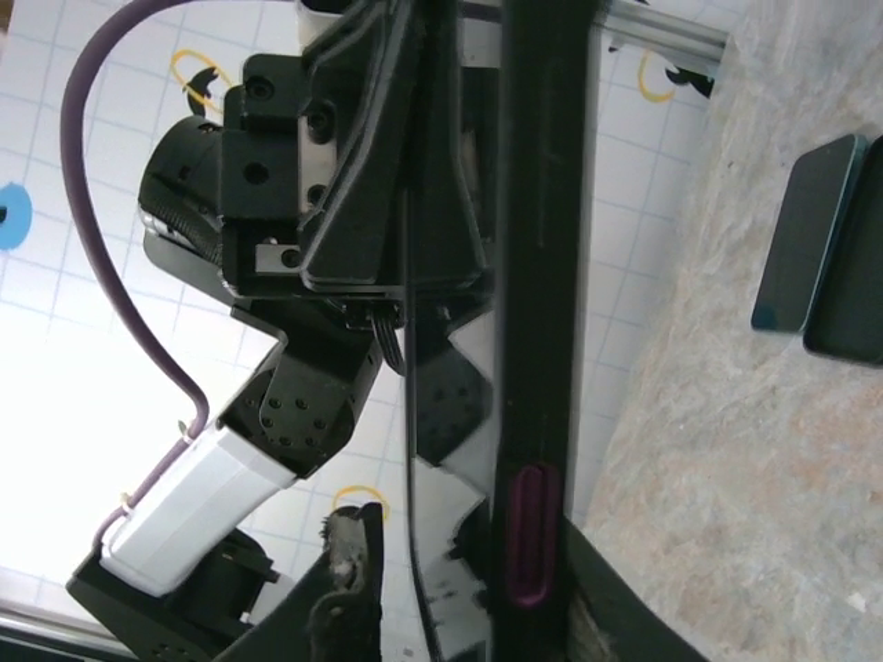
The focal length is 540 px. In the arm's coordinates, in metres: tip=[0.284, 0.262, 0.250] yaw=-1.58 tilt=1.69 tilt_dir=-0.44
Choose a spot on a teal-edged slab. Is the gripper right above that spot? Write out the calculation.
Teal-edged slab: pixel (794, 236)
Spot straight below the gripper: right of the picture
Error right in the picture ≈ 0.172 m (measured in the arm's xy plane; from this camera angle, the point appears left of the landing spot)
Error up in the picture ≈ 0.321 m
Picture right, in the arm's axes = (cos(yaw), sin(yaw)) = (cos(-1.58), sin(-1.58)) = (-0.009, -1.000)
Picture up, in the arm's axes = (-sin(yaw), cos(yaw)) = (1.000, -0.009)
Move = error right × picture right + error up × picture up = 0.172 × (-0.009, -1.000) + 0.321 × (1.000, -0.009) = (0.319, -0.175) m
Goal = tip + move = (0.284, 0.262) + (0.319, -0.175) = (0.603, 0.087) m
Distance to move = √(0.319² + (-0.175)²) = 0.364 m
Lined up (within 0.02 m)? 0.364 ≥ 0.02, so no
